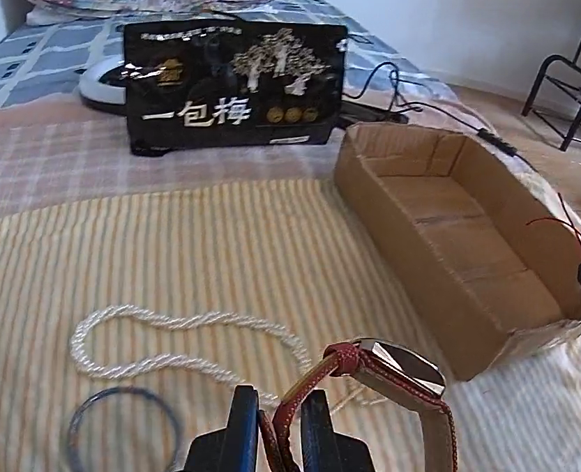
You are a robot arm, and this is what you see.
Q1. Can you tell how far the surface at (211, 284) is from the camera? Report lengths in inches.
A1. 12.4

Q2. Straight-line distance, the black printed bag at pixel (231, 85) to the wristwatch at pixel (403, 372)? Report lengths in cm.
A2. 38.0

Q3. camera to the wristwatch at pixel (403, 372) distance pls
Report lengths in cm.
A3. 11.7

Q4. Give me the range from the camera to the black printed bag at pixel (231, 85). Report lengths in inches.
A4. 16.9

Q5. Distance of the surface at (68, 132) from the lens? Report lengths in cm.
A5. 46.3

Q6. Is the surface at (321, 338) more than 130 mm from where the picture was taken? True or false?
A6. True.

